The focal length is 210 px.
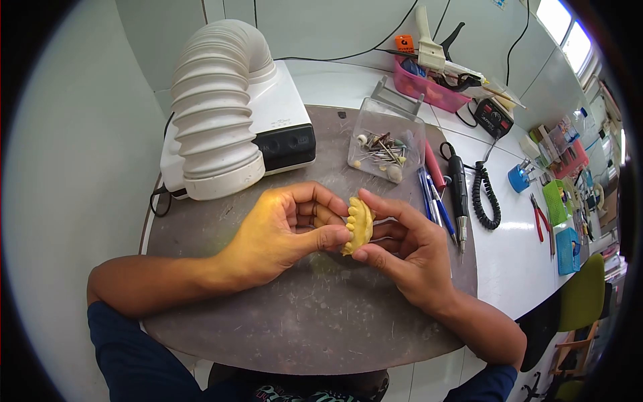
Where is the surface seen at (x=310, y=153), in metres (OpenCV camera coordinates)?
(-0.009, -0.065, 0.235)

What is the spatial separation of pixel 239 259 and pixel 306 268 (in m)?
0.088

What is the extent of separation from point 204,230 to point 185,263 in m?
0.075

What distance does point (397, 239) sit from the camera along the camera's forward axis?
0.212 m

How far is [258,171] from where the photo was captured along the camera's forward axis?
13.4 cm

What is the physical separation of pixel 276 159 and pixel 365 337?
22.9 cm

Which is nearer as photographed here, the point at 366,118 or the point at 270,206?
the point at 270,206

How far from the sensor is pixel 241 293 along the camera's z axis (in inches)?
8.15

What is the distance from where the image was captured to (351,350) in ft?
0.631

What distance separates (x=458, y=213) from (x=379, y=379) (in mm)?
437

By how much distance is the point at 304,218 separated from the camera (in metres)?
0.221

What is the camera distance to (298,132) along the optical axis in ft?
0.719

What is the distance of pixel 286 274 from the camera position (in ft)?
0.723

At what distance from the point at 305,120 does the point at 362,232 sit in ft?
0.463

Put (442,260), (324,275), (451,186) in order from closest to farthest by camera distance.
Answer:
(442,260), (324,275), (451,186)

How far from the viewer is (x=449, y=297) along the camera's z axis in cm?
16.4

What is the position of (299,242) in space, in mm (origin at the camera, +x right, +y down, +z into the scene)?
(-16, 27, 171)

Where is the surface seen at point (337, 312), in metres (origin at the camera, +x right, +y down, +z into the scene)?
(0.021, 0.116, 0.209)

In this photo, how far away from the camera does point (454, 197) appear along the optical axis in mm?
269

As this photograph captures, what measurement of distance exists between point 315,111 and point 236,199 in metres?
0.194

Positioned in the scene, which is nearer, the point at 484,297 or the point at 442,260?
the point at 442,260

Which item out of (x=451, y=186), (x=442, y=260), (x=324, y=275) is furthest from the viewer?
(x=451, y=186)
